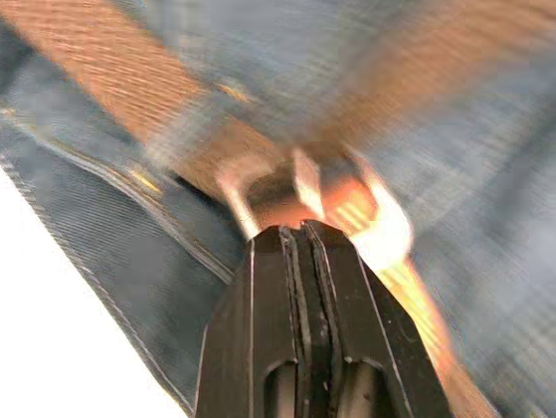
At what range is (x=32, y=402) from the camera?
0.135 meters

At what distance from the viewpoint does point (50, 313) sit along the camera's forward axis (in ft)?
0.468

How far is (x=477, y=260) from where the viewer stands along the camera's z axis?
124mm

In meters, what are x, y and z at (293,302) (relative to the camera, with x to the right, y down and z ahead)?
(0.003, 0.015, 0.064)

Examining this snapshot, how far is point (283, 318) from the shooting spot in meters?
0.061

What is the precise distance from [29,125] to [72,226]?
1.69 inches

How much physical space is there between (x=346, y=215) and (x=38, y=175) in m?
0.117

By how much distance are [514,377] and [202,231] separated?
0.331 feet

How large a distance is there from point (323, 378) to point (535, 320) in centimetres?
8.7

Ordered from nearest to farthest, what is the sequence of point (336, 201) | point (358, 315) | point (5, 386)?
1. point (358, 315)
2. point (336, 201)
3. point (5, 386)

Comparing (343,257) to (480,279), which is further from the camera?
(480,279)

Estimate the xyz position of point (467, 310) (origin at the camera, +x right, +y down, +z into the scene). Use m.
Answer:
(0.058, 0.031, 0.119)

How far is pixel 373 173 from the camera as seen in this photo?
12.6 centimetres

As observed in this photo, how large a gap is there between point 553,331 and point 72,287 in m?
0.159

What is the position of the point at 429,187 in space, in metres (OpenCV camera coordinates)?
(0.051, -0.007, 0.133)

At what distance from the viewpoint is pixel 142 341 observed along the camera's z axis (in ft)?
0.428

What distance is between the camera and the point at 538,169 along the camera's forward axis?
12.9 centimetres

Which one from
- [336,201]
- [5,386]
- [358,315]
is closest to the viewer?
[358,315]

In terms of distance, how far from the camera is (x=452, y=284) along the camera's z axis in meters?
0.123

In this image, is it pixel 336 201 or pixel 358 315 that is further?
pixel 336 201

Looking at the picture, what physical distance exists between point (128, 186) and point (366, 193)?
78mm

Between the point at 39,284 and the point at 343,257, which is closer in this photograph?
the point at 343,257

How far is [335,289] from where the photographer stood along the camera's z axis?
0.216 ft
